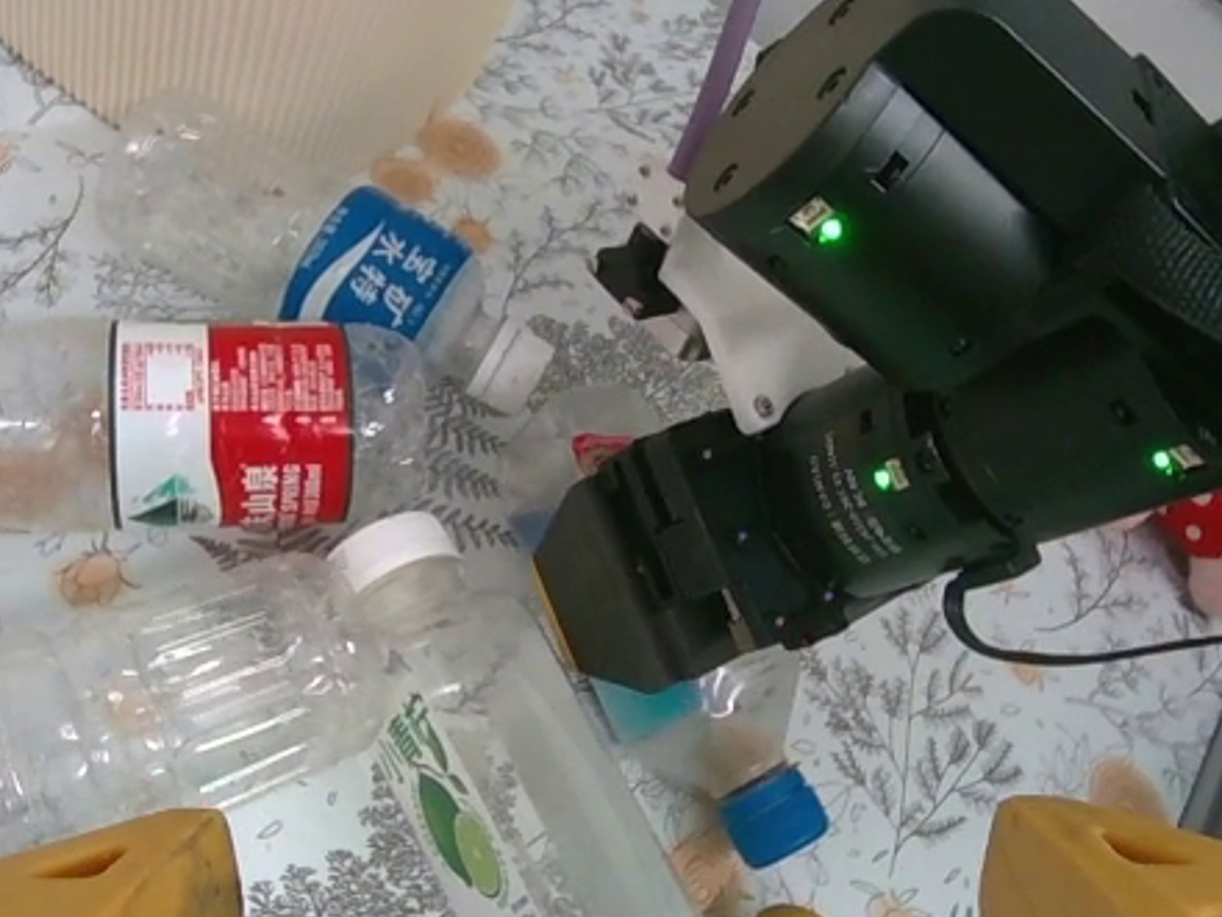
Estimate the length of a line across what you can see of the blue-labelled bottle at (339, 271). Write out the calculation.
Physical size: about 16.1 cm
Endpoints: (113, 156), (541, 374)
Size in the image = sqrt((541 - 113)^2 + (374 - 156)^2) = 480 px
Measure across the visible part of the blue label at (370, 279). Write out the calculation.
Physical size: about 4.4 cm
Endpoints: (312, 240), (425, 316)
Size in the image = sqrt((425 - 312)^2 + (316 - 240)^2) = 136 px
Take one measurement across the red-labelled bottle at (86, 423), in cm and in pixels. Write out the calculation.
Physical size: about 5.9 cm
Endpoints: (86, 320), (86, 529)
Size in the image = 529 - 320 = 209 px
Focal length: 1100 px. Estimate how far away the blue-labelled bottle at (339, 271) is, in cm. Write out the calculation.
Distance from the camera = focal length * physical size / size in the image = 1100 * 16.1 / 480 = 36.9 cm
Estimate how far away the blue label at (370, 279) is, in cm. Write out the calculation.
Distance from the camera = focal length * physical size / size in the image = 1100 * 4.4 / 136 = 35.6 cm
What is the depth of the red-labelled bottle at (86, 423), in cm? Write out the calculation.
Distance from the camera = focal length * physical size / size in the image = 1100 * 5.9 / 209 = 31.1 cm
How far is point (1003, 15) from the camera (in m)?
0.17
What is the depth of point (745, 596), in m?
0.27
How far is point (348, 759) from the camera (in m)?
0.33
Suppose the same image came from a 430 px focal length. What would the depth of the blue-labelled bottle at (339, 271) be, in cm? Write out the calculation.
Distance from the camera = focal length * physical size / size in the image = 430 * 16.1 / 480 = 14.4 cm
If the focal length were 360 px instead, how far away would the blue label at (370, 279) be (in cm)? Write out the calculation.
Distance from the camera = focal length * physical size / size in the image = 360 * 4.4 / 136 = 11.6 cm
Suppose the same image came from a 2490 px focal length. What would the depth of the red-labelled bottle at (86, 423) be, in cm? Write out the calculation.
Distance from the camera = focal length * physical size / size in the image = 2490 * 5.9 / 209 = 70.3 cm
